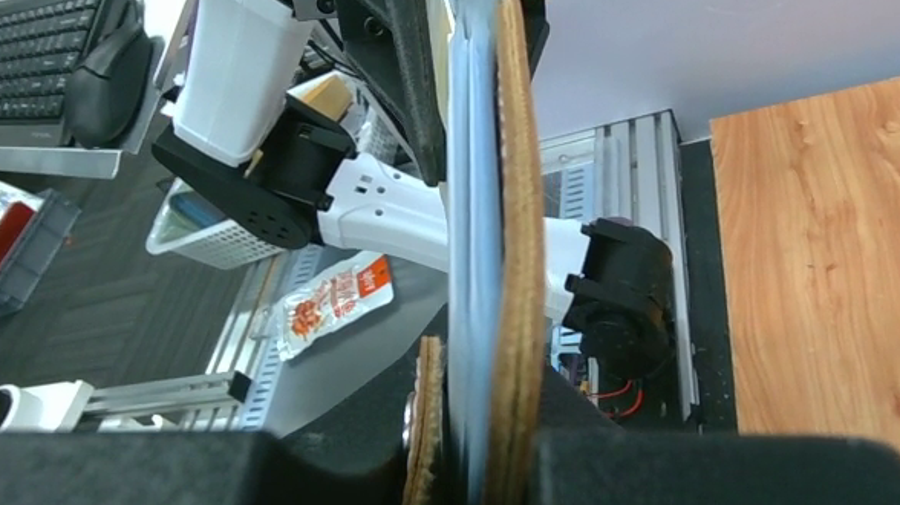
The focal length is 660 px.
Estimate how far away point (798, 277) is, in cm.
56.4
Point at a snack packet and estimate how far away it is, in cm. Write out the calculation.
Pixel: (346, 291)
Opposite edges: (279, 330), (388, 269)
Size in the image = sqrt((388 - 279)**2 + (330 - 269)**2) = 125 px
Real size ~ 15.5 cm
Distance from the camera = focal length * real size / size in the image = 660 * 15.5 / 125 = 81.8 cm
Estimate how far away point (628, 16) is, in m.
0.667
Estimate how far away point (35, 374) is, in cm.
254.8
